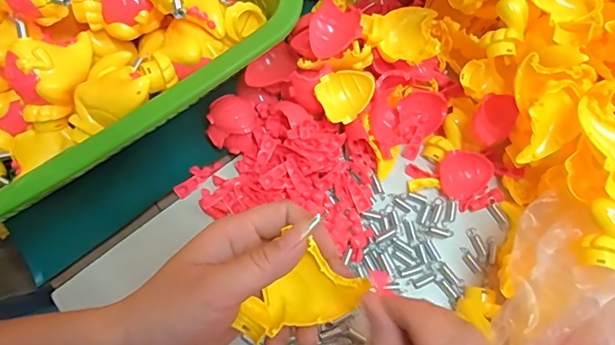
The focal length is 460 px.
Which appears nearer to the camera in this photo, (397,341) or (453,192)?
(397,341)

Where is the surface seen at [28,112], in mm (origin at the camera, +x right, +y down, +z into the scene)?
(-205, -45, 341)

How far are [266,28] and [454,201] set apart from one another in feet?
0.664

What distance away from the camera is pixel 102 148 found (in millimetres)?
307

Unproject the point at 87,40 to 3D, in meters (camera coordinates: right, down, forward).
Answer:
(-0.174, -0.105, 0.365)

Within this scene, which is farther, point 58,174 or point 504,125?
point 504,125

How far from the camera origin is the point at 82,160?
306 mm

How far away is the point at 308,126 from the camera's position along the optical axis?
0.359 meters

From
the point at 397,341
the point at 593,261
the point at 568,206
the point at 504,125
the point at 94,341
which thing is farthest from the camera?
the point at 504,125

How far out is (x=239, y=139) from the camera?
377mm

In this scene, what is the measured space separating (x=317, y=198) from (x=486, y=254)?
140 millimetres

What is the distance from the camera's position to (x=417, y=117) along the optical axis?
38.3 centimetres

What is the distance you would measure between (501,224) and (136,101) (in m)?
0.293

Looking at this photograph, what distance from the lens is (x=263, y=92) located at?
39.8 cm

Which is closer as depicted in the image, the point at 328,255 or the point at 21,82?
the point at 328,255

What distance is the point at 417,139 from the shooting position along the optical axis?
38.2cm

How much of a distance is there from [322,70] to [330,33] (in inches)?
1.15

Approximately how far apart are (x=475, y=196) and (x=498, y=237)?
0.038 m

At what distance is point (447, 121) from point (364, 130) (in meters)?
0.075

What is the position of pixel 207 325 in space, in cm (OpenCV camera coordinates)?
(-4.9, 7.5, 22.8)

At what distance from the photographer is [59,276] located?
376 millimetres

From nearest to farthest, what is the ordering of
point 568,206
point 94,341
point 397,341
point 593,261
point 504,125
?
1. point 397,341
2. point 94,341
3. point 593,261
4. point 568,206
5. point 504,125

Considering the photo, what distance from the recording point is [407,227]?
371 mm
